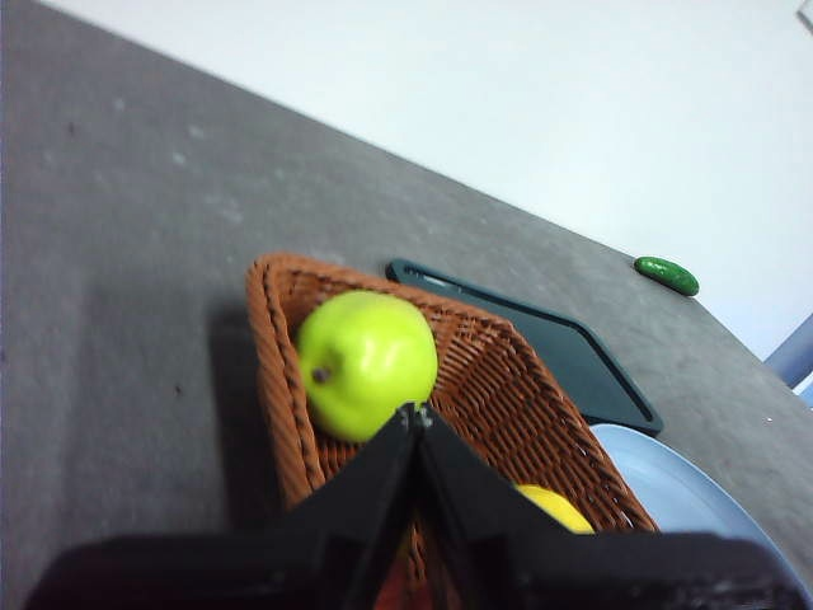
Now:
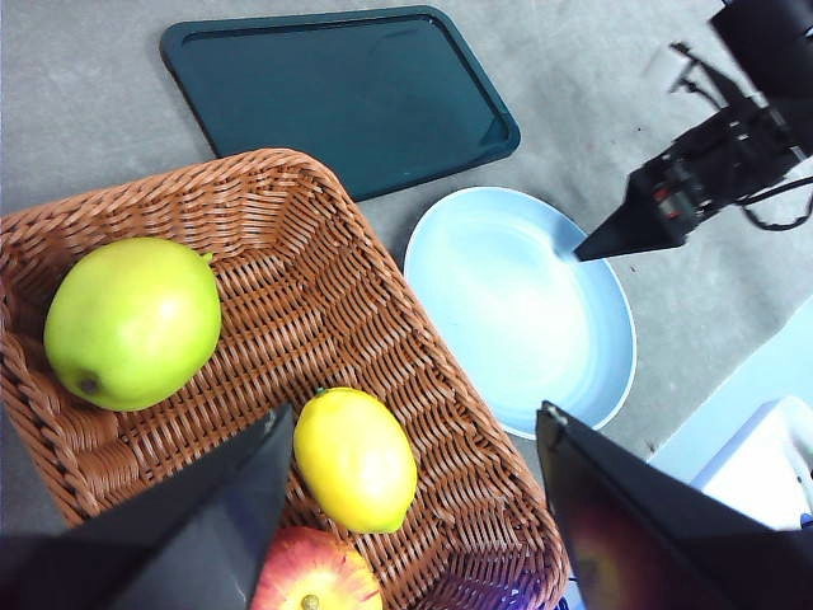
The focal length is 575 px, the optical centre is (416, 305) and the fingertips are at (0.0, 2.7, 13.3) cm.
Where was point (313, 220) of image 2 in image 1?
[501, 376]
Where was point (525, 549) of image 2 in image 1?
out of view
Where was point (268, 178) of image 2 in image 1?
[473, 328]
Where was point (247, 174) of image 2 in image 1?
[459, 316]
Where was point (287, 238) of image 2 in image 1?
[471, 390]
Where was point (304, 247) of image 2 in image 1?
[485, 401]
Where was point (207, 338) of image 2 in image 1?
[426, 380]
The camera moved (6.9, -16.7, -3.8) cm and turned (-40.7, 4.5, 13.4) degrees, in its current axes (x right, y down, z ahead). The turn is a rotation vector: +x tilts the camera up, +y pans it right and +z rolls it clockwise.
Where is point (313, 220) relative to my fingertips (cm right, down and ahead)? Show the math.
Match in image 1: (501, 376)
Lens distortion: small
With the camera's turn undone = (501, 376) rotated by (40.7, -4.5, -13.4) degrees = (427, -95)
Parallax in y = -95 - 220 = -315 px
Pixels from centre = -95 - 305 = -400 px
Depth = (focal length * move down - pixels from centre * move ahead) / parallax = (575 * (-16.7) - (-400) * (-3.8)) / (-315) = (-9602.5 - 1520) / (-315) = -11122.5 / (-315) = 35.3 cm
Right of the camera = (x - centre x) * depth / focal length = (313 - 416) * 35.3 / 575 = -6.3 cm
Down from the camera = (y - centre y) * depth / focal length = (220 - 305) * 35.3 / 575 = -5.2 cm
From the fingertips = (right, down, depth) - fingertips = (-6.3, -5.2, 35.3) - (0.0, 2.7, 13.3) = (-6.3, -7.9, 22.0) cm
If I closed now, would that point be between the fingertips? no
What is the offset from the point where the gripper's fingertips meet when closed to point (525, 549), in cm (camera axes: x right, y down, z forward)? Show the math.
Match in image 1: out of view, so can't triangulate
Depth ~ 31.6 cm
Right of the camera = (x - centre x) * depth / focal length = (525 - 416) * 31.6 / 575 = 6.0 cm
Down from the camera = (y - centre y) * depth / focal length = (549 - 305) * 31.6 / 575 = 13.4 cm
From the fingertips = (right, down, depth) - fingertips = (6.0, 13.4, 31.6) - (0.0, 2.7, 13.3) = (6.0, 10.7, 18.3) cm
If I closed now, would that point be between the fingertips? no
